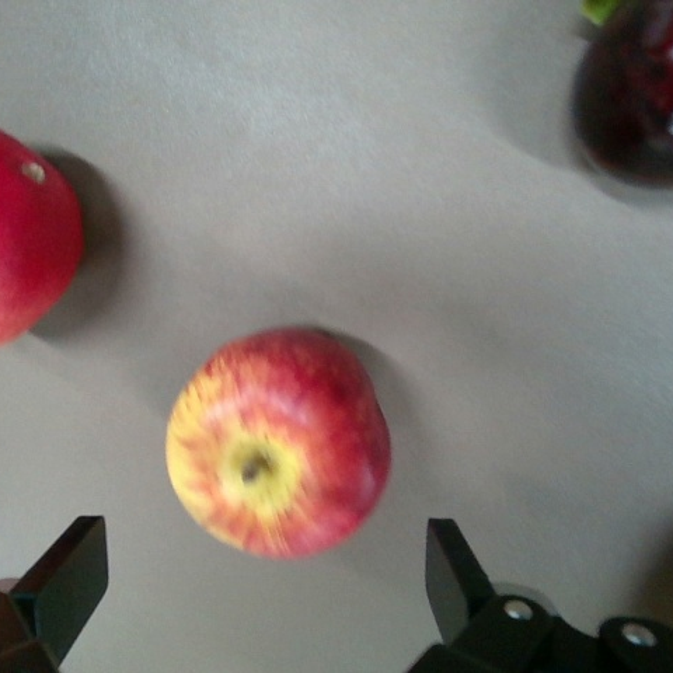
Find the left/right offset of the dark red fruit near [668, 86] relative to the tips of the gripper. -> Right by 10.2 cm.
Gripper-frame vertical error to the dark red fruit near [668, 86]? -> Up by 12.8 cm.
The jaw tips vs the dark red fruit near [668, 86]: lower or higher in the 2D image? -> Lower.
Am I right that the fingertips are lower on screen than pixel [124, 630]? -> No.
